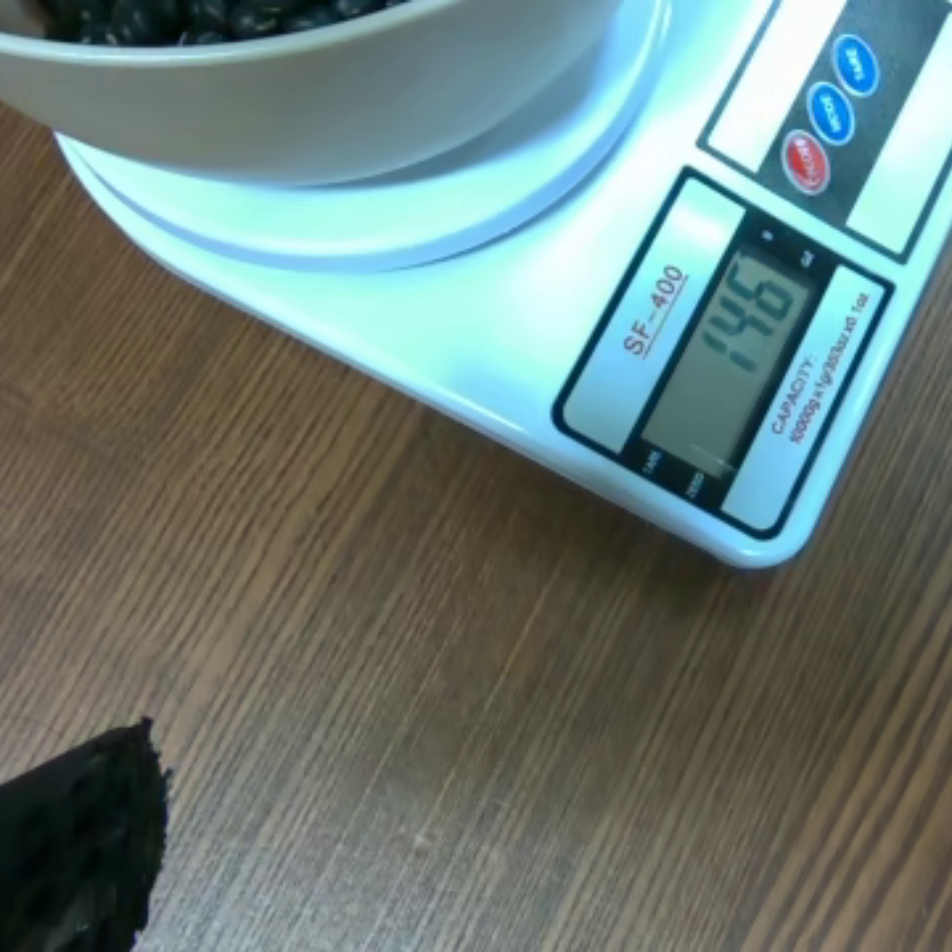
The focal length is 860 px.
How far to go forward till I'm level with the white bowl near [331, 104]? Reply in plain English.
The remaining forward travel before the fingers are even with the white bowl is 5.9 centimetres.
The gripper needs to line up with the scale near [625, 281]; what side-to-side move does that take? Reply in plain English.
Taken left-right from the claw, the scale is located 1.0 centimetres right.
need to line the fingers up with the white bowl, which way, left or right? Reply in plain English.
Aligning the TCP with the white bowl requires a shift to the left.
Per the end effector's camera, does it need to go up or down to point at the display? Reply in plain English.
In the camera picture, the vertical way to aim at the display is up.
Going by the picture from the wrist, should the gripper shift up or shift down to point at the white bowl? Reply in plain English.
In the wrist camera frame, the gripper points at the white bowl by going up.
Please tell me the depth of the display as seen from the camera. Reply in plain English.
The display lies at roughly 19.0 centimetres from the camera.
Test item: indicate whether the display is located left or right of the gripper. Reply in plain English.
To center on the display, the arm must translate right.
